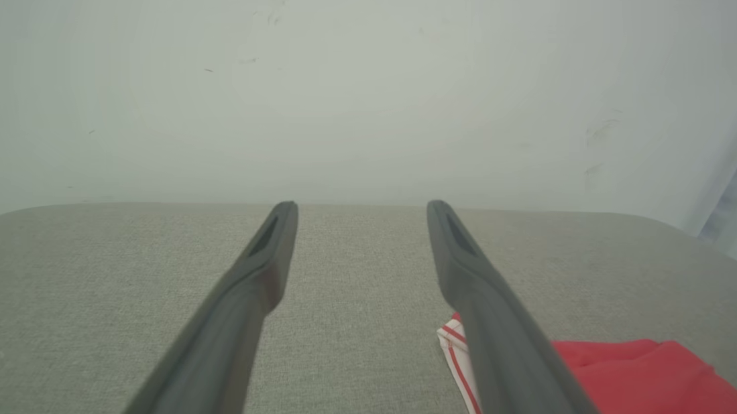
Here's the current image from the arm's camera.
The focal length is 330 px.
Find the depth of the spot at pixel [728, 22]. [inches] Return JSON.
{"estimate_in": 25.9}
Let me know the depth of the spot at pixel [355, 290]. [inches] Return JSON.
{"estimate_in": 12.6}
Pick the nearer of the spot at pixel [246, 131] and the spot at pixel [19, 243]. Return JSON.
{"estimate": "spot at pixel [19, 243]"}
